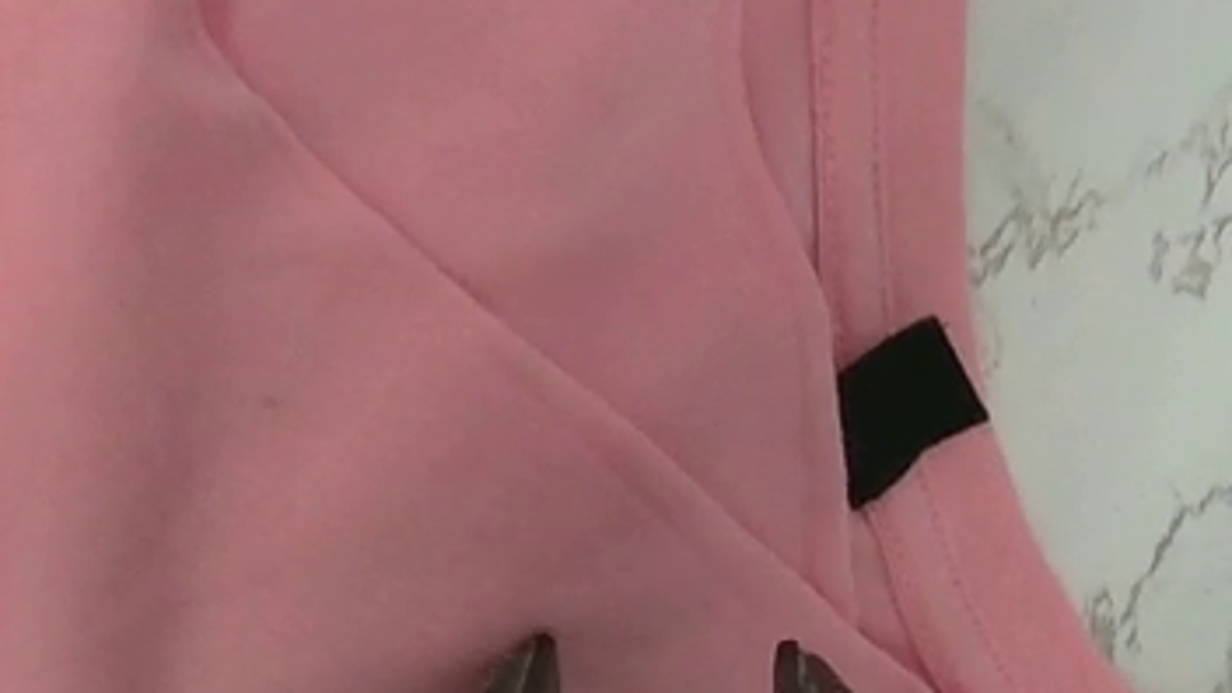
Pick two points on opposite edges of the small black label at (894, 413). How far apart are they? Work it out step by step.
Real size ≈ 1.4 cm
Edges: (859, 360), (921, 453)
Size in the image = √((921 - 859)² + (453 - 360)²) = 112 px
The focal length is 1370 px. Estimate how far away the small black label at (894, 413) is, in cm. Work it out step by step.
Depth = focal length × real size / size in the image = 1370 × 1.4 / 112 = 17.1 cm
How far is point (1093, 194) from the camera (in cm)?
18.6
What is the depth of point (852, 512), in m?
0.168
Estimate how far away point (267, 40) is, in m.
0.137
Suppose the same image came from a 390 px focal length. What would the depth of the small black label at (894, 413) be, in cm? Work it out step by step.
Depth = focal length × real size / size in the image = 390 × 1.4 / 112 = 4.9 cm
